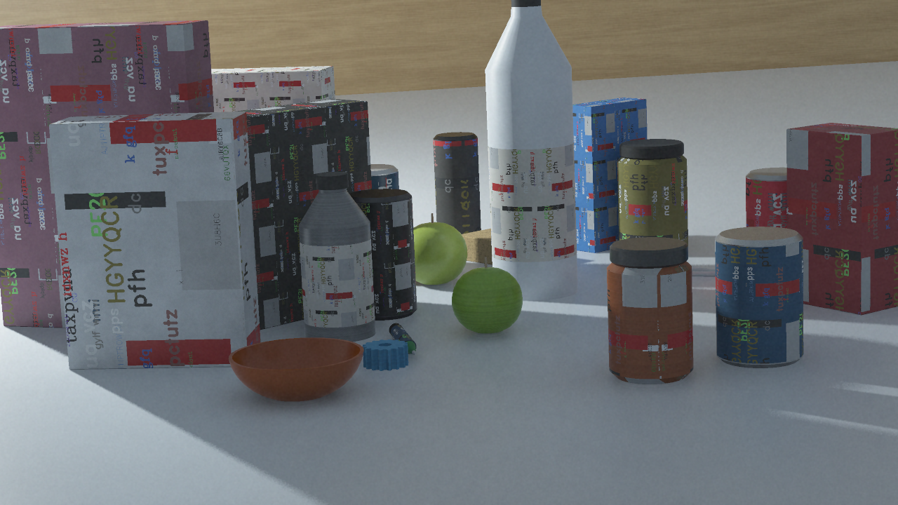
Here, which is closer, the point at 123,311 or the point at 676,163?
the point at 123,311

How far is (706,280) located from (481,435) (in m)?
0.589

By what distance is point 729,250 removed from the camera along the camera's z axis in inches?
58.33

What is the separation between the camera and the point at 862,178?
164.4 cm

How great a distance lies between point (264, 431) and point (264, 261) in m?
0.368

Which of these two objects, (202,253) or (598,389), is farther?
(202,253)

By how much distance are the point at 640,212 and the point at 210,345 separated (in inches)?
24.15

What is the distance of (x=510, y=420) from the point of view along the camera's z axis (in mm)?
1366

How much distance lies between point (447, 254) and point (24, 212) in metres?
0.436

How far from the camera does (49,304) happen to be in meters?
1.756

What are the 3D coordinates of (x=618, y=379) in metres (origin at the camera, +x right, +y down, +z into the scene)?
(0.142, 0.106, 1.475)

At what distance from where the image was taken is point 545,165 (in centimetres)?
176.9

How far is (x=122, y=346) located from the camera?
1.576 metres

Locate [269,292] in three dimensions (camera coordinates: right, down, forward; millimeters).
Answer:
(-175, 39, 1714)

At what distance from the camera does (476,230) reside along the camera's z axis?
2098mm

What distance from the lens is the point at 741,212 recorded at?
2.263 metres

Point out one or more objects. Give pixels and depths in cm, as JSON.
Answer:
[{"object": "bowl", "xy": [297, 358], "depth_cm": 151.3}, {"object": "can", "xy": [759, 297], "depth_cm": 147.5}]

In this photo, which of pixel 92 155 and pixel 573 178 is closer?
pixel 92 155
